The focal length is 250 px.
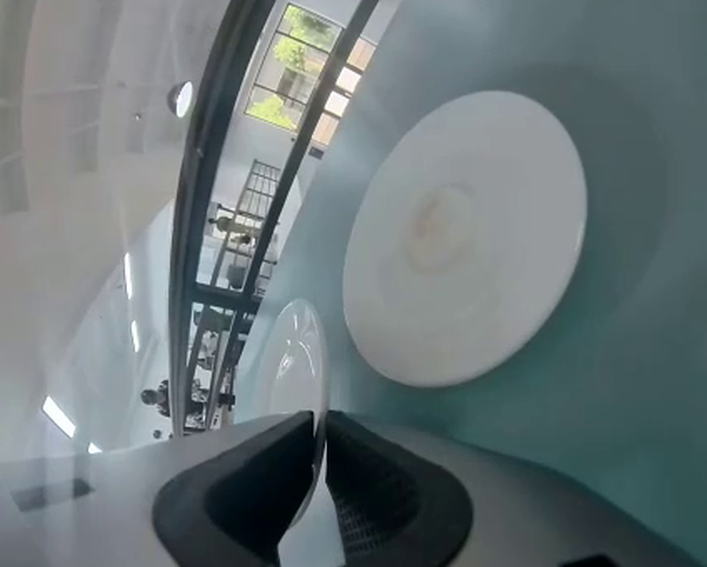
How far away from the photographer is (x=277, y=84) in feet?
18.545

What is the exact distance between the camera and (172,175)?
405.1 cm

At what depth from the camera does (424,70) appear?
0.686 ft

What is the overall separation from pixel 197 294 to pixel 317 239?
58.1 cm

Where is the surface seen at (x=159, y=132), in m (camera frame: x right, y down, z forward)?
(-4.020, -3.281, 3.973)

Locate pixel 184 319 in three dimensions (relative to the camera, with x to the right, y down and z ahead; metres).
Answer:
(-0.576, 0.122, 0.743)

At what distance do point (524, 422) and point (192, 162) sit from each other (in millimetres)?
645

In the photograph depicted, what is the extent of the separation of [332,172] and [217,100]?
309 mm

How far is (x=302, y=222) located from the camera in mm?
437

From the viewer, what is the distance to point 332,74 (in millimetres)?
445

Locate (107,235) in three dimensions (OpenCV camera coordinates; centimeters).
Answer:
(-310.6, -64.0, 232.2)

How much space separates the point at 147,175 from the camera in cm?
353.2

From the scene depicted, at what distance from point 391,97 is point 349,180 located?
111 millimetres

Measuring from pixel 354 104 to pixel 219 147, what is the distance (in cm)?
31.6

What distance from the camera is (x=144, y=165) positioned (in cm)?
357.6

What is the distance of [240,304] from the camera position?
0.785m

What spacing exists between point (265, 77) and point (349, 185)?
25.627 ft

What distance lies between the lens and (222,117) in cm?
42.6
